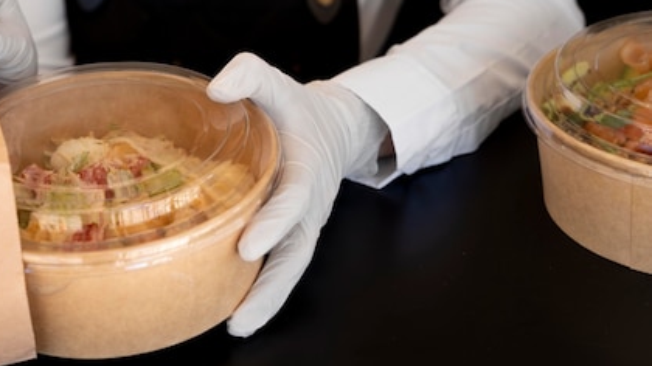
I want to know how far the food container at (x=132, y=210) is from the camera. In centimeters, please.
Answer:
I'd say 85.2 cm.
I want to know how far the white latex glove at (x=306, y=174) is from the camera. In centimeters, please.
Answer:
I'd say 90.2 cm.
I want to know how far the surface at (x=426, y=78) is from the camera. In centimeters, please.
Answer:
I'd say 102.4 cm.
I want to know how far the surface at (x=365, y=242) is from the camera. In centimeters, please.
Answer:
I'd say 93.8 cm.
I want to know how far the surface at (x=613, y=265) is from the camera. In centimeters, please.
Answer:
I'd say 91.2 cm.
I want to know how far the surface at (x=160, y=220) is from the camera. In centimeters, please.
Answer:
I'd say 85.4 cm.
